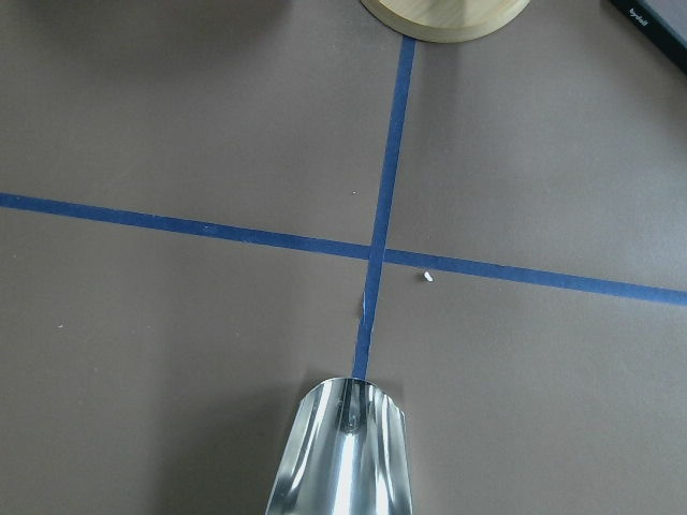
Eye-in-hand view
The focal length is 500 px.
Give me the range from the camera to the spot at x=137, y=89. I need it in millimetres. Just the number.
357
Is the spot at x=221, y=104 nearer than 900 mm to the camera or not? (yes/no)
yes
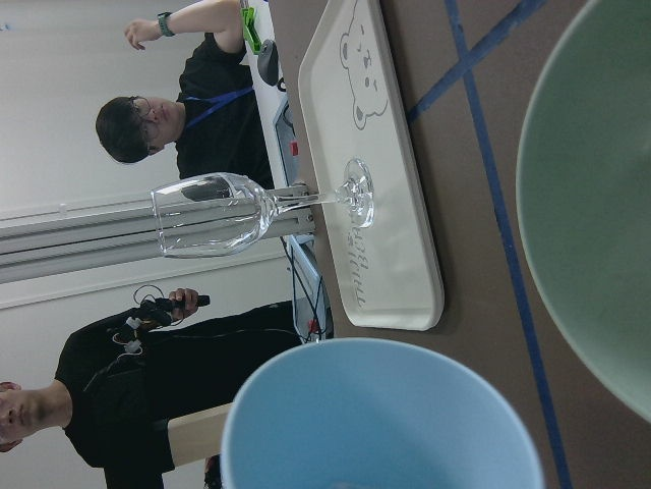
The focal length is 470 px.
Give me the range from the camera to the spot at x=565, y=450. I need it in millimetres. Just the number.
261
Is the spot at x=331, y=128 nearer than 300 mm to the camera or not? (yes/no)
no
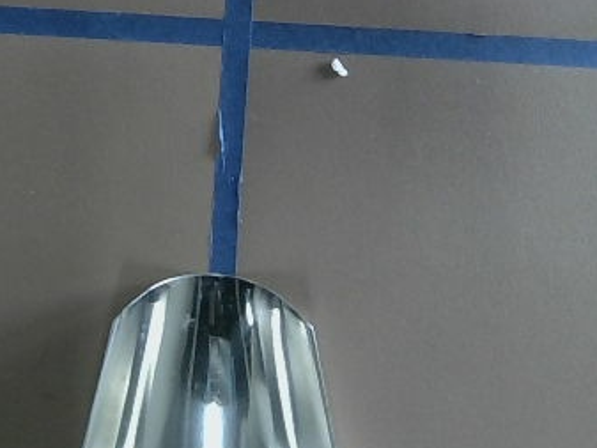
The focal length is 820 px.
Give me the range from the camera to the spot at x=541, y=55. I need it in millimetres. Just the number.
310
Is the spot at x=217, y=66 nearer than 500 mm to the camera or not? (yes/no)
yes
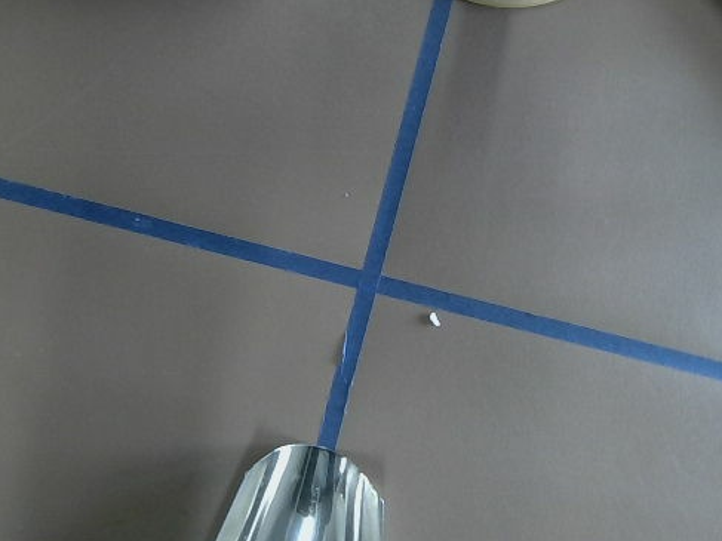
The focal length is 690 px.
Give me the range from the camera to the spot at x=280, y=366. I need it in millimetres. Just the number.
353
Is the spot at x=444, y=240 nearer than 200 mm to the camera or not? (yes/no)
no
